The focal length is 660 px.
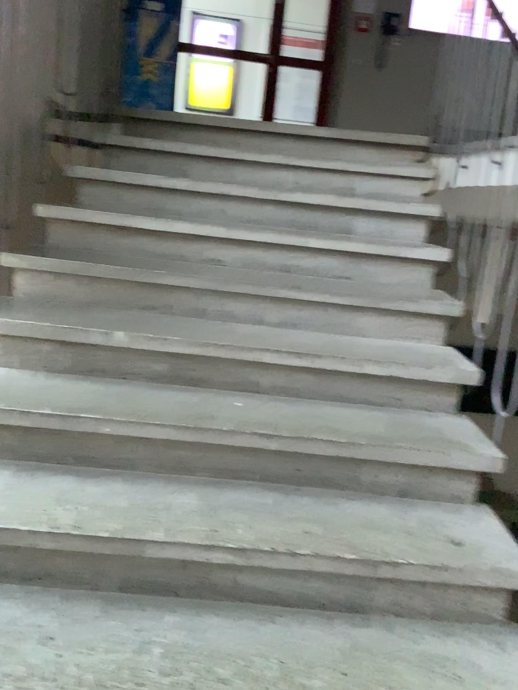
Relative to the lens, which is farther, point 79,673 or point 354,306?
point 354,306

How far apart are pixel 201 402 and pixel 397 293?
0.88 metres

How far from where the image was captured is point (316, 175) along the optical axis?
3.06 metres

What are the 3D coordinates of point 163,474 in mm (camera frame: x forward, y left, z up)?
(1798, 257, -349)

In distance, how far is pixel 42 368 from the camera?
2.02m

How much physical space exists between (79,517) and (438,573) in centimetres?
83

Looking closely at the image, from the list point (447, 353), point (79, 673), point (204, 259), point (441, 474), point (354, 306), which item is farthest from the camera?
point (204, 259)

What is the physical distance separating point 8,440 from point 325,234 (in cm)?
147

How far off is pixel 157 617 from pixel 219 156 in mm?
2227

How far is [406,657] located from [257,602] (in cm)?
35

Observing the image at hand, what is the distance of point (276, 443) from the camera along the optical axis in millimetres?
1789

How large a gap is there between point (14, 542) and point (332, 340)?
109cm

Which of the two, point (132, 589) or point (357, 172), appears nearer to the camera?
point (132, 589)

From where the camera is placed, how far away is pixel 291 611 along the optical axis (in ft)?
5.06

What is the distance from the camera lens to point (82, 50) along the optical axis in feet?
14.2

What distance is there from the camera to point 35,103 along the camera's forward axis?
11.0 ft

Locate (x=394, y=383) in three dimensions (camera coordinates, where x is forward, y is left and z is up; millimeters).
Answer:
(2086, -426, -123)

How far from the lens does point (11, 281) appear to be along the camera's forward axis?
2.37m

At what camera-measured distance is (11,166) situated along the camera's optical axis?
293 cm

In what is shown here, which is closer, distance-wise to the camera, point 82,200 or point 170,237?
point 170,237

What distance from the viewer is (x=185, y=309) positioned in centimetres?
227

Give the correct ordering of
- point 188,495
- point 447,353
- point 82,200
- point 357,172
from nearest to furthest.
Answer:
point 188,495 < point 447,353 < point 82,200 < point 357,172

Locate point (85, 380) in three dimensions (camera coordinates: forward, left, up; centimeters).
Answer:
(196, 51, -11)
